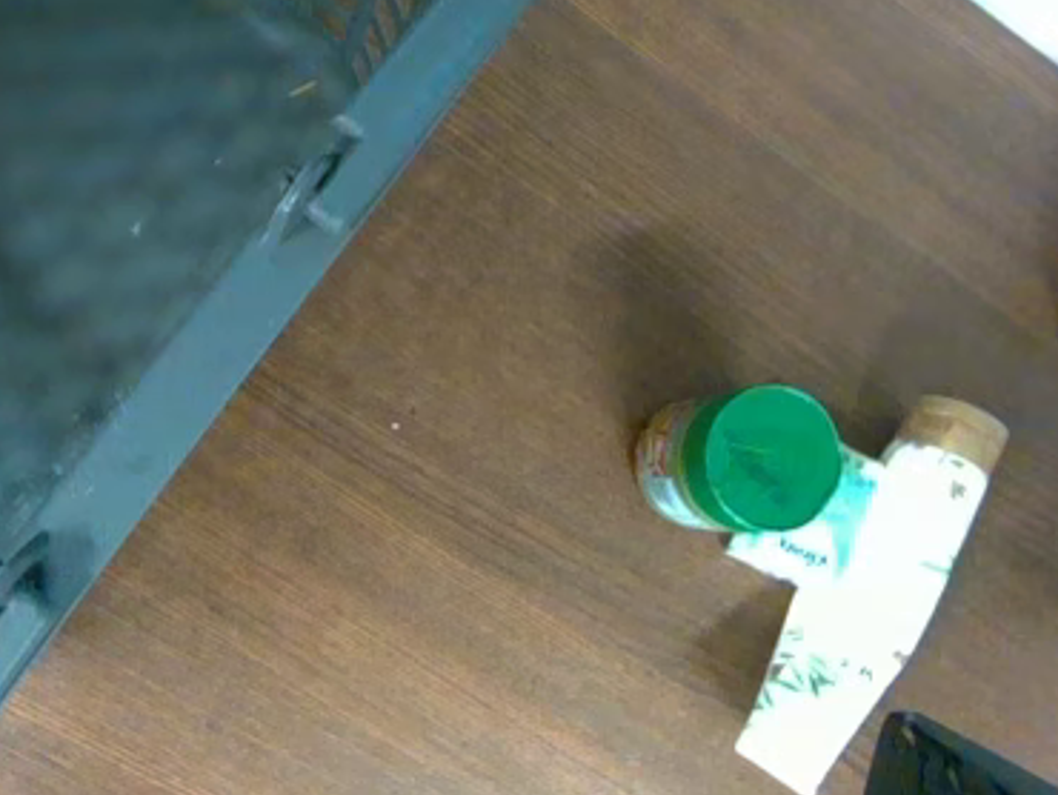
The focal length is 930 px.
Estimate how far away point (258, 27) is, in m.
0.465
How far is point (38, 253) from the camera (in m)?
0.444
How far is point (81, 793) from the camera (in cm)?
43.5
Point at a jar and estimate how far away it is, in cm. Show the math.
Location: (742, 456)
Edges: (636, 458), (842, 458)
Size in pixels = 842 - 636 = 206 px
Physical size ≈ 9.5 cm
Depth = focal length · physical size / size in pixels = 930 · 9.5 / 206 = 42.9 cm
